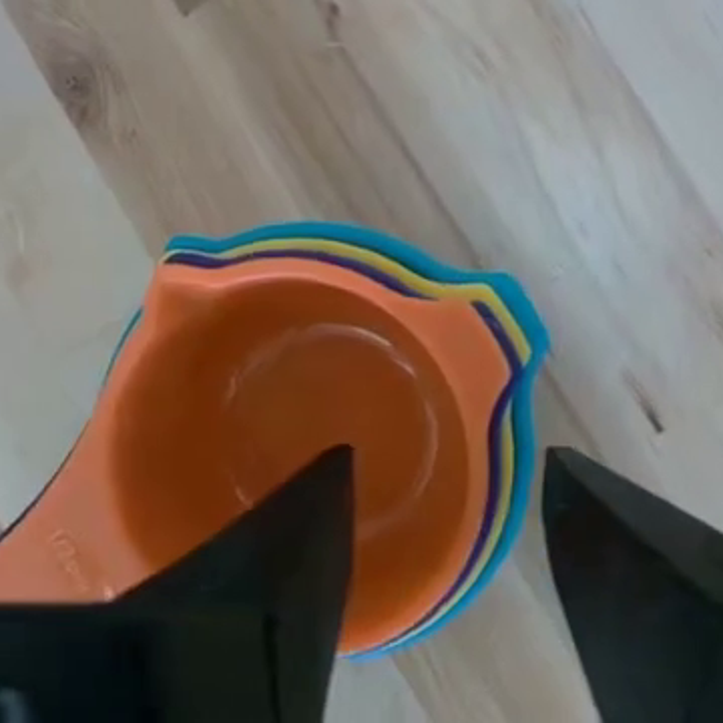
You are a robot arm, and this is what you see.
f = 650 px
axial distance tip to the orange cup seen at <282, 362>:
3.1 cm
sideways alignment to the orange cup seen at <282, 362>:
left by 3.3 cm
